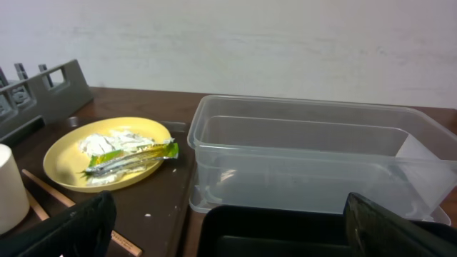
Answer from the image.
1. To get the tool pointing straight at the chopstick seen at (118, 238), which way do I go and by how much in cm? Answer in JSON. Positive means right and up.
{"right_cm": -12.0, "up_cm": -14.5}
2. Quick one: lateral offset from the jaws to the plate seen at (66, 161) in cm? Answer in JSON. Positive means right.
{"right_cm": -24.8}
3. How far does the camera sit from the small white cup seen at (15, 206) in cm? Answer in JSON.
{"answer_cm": 25.8}
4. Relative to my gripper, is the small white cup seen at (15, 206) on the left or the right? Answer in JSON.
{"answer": "left"}
